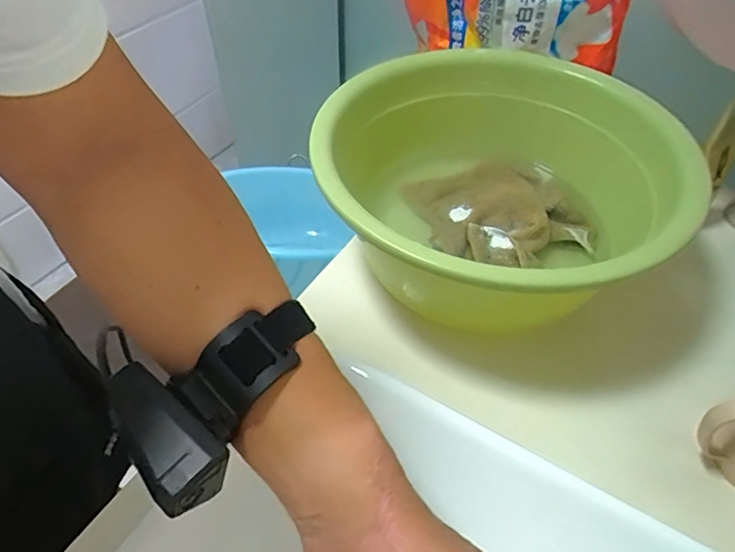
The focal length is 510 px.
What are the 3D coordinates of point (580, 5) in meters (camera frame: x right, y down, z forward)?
(0.223, -0.282, 0.533)

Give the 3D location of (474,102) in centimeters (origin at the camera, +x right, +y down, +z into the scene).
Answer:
(12.6, -20.6, 60.5)

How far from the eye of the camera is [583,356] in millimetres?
528

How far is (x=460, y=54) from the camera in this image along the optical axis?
57.0 centimetres

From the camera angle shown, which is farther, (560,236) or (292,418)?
(560,236)

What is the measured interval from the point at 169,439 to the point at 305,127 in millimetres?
801

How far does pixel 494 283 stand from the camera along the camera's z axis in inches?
13.72

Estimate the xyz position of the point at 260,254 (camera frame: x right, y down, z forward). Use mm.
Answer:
(-58, -12, 278)

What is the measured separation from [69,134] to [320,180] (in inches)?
8.15

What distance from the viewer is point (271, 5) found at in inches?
34.14

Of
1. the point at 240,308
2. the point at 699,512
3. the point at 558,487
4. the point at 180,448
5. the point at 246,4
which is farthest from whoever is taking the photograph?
the point at 246,4

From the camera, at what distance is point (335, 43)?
0.77m

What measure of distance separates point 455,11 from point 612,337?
0.39 metres

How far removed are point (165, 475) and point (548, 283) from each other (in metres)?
0.26

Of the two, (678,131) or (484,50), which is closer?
(678,131)

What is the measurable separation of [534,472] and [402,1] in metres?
0.52

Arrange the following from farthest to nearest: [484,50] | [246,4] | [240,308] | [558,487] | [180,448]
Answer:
[246,4] → [484,50] → [558,487] → [240,308] → [180,448]

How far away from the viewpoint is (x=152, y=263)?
0.808 feet

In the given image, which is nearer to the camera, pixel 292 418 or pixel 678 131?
pixel 292 418

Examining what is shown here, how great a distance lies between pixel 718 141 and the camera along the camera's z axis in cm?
51.2

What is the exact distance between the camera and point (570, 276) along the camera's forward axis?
0.34 meters

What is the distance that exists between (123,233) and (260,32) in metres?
0.78

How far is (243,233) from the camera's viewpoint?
27.6 centimetres
